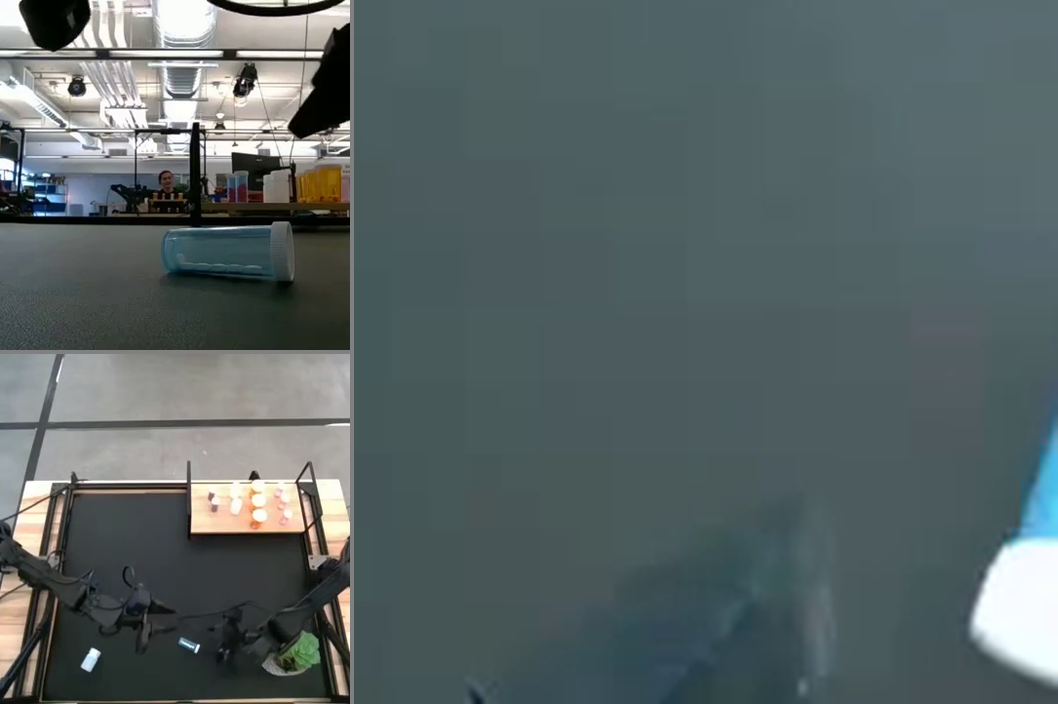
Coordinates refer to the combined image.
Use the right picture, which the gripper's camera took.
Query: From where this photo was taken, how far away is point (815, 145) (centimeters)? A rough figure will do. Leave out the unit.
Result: 24
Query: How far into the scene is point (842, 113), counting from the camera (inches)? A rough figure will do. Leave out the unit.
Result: 9
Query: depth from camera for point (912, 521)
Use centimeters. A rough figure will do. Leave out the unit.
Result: 21
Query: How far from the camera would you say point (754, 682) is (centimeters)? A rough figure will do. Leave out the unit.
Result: 9
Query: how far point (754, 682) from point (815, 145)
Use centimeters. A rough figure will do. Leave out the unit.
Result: 16
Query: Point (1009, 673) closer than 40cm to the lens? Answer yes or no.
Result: Yes
